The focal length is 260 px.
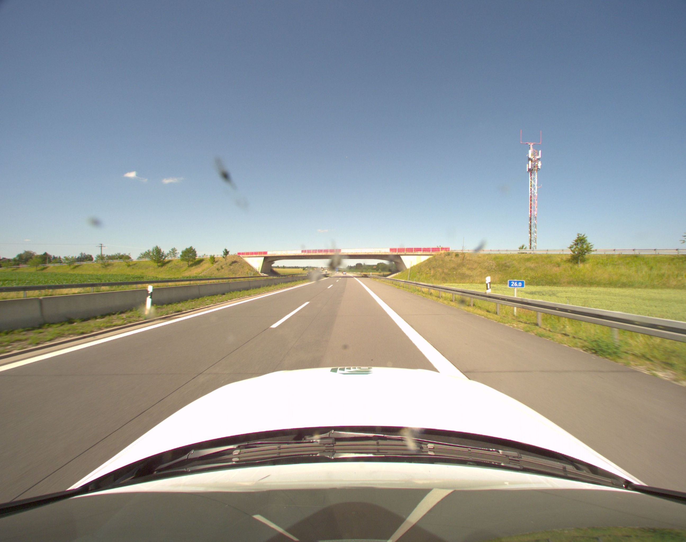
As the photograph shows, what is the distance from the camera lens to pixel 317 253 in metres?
71.7

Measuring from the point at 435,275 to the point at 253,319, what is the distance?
138 feet

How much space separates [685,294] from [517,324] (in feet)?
105

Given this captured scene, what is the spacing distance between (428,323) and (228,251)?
81865mm

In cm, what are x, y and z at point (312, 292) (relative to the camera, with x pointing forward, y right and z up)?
(1930, -261, -173)

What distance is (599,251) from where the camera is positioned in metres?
45.3

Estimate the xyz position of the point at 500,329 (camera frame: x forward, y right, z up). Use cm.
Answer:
(647, 384, -150)

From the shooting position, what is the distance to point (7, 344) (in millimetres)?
5478

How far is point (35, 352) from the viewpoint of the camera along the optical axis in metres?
5.29

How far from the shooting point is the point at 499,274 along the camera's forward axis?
141 ft

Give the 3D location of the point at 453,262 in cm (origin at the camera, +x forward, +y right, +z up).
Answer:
(4854, 1998, 130)

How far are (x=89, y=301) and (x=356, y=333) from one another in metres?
8.64

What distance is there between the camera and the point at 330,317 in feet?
28.4

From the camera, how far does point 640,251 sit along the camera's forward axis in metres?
42.2

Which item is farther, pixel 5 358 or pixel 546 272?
pixel 546 272

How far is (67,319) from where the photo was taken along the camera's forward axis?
738 centimetres

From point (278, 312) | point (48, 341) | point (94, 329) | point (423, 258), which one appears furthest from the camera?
point (423, 258)

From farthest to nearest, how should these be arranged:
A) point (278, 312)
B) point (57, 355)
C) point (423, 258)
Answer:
point (423, 258) → point (278, 312) → point (57, 355)

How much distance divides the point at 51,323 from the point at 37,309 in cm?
45

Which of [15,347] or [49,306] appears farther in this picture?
[49,306]

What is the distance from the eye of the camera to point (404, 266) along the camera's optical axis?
2376 inches

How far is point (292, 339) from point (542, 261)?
49.6 m

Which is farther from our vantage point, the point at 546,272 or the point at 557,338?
the point at 546,272
